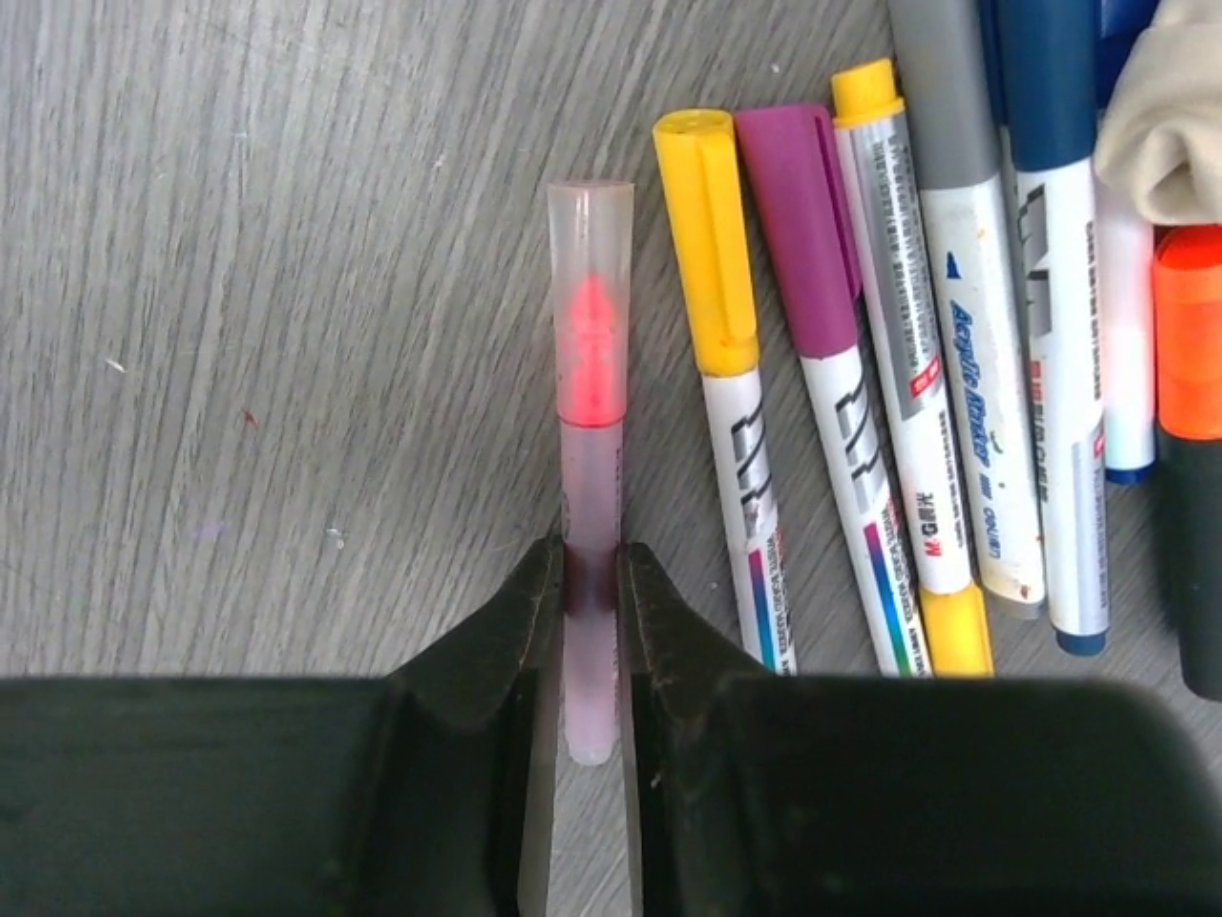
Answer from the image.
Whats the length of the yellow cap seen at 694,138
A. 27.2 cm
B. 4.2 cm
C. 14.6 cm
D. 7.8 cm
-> B
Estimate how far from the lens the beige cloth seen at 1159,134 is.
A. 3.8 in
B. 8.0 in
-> A
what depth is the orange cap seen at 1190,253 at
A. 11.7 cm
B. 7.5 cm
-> A
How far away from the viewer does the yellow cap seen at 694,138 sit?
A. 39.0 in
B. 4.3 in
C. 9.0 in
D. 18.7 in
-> B
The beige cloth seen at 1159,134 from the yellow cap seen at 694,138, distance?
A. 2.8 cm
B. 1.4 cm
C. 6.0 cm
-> C
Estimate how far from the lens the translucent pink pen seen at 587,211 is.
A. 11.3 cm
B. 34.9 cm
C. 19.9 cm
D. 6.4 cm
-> A
